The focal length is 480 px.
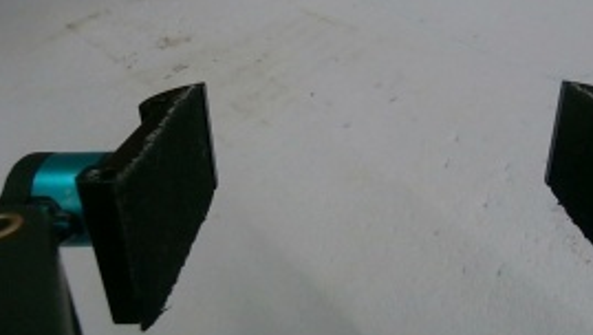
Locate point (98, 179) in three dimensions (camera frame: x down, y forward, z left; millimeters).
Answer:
(2, 74, 29)

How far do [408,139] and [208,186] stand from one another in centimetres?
14.2

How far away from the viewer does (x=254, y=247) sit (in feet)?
0.656

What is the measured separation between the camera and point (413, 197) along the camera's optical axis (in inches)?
8.29

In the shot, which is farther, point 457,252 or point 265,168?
point 265,168

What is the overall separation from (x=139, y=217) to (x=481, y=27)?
0.930ft

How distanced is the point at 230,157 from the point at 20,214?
0.163 m

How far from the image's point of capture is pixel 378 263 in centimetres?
19.0

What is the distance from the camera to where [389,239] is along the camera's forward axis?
0.197 m

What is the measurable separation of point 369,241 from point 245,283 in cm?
5.2

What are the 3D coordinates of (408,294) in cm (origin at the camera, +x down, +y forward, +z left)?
(4.8, 18.0, -4.3)

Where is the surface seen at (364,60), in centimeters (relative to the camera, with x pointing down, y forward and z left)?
(-6.5, 28.4, -4.2)

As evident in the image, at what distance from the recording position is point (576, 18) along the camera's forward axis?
0.302 m

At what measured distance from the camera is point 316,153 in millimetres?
233

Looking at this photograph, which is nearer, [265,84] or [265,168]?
[265,168]

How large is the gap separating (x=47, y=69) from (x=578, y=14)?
1.133ft

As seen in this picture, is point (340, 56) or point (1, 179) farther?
point (340, 56)

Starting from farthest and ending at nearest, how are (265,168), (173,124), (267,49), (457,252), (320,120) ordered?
(267,49) > (320,120) > (265,168) > (457,252) > (173,124)

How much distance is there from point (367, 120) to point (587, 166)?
158 mm

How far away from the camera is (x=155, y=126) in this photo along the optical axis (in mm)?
90

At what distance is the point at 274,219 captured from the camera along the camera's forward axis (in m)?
0.209

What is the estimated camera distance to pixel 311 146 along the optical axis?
0.776 ft

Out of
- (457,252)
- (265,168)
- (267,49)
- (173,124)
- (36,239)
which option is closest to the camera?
(36,239)
